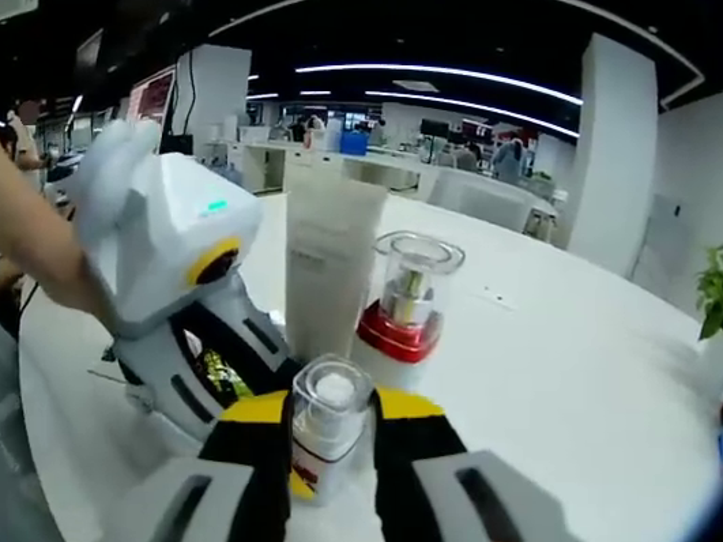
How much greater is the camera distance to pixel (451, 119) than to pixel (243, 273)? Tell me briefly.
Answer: About 168.0 in.
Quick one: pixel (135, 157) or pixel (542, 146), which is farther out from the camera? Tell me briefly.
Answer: Pixel (542, 146).
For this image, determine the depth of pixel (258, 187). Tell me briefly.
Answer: Its depth is about 144.8 in.
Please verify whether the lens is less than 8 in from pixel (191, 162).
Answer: Yes.
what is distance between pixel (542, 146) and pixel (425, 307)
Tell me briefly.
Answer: I get 222.0 in.
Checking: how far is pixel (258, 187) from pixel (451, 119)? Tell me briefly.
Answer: 146.6 in
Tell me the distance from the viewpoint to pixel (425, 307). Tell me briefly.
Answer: It's roughly 5.0 in from the lens.
